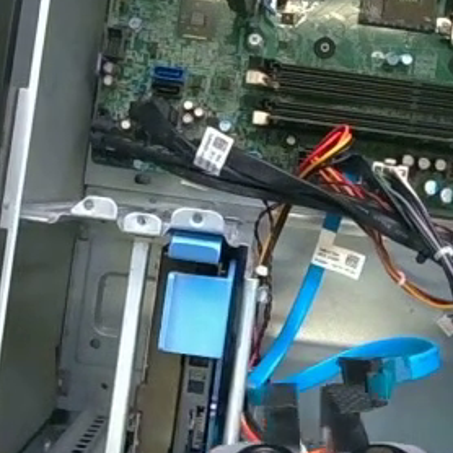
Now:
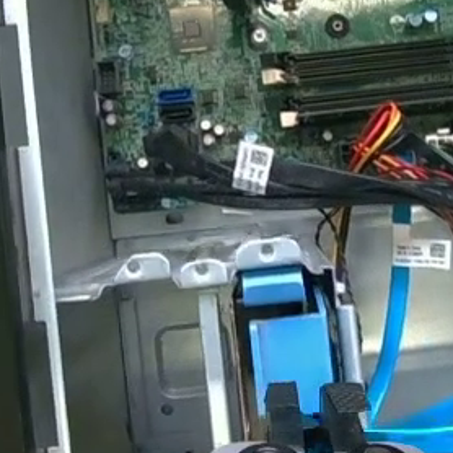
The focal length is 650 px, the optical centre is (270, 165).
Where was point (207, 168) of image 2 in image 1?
[176, 142]
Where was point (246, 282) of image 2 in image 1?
[175, 239]
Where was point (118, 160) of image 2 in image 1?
[105, 117]
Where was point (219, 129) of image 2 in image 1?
[199, 111]
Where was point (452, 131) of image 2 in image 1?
[398, 163]
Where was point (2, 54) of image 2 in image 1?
[25, 10]
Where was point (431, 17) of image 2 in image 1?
[407, 60]
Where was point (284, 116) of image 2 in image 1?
[256, 114]
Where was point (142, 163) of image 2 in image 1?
[125, 125]
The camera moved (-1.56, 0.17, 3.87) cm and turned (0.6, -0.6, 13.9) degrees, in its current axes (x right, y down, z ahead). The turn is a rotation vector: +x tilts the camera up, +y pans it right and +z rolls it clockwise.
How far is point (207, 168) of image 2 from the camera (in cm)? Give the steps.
In image 1: (176, 142)
Lens distortion: small
With the camera's turn undone = (176, 142) rotated by (-0.6, 0.6, -13.9) degrees = (181, 171)
Disparity in x = 181 - 207 = -26 px
Pixels from centre = 181 - 270 = -89 px
Depth = (focal length · move right - pixels from centre · move ahead) / disparity = (650 · (-1.56) - (-89) · 3.87) / (-26) = (-1014 - (-344.43)) / (-26) = -669.57 / (-26) = 25.8 cm
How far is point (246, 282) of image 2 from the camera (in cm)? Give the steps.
In image 1: (175, 239)
Lens distortion: small
With the camera's turn undone = (175, 239) rotated by (-0.6, 0.6, -13.9) degrees = (203, 266)
Disparity in x = 203 - 246 = -43 px
Pixels from centre = 203 - 270 = -67 px
Depth = (focal length · move right - pixels from centre · move ahead) / disparity = (650 · (-1.56) - (-67) · 3.87) / (-43) = (-1014 - (-259.29)) / (-43) = -754.71 / (-43) = 17.6 cm
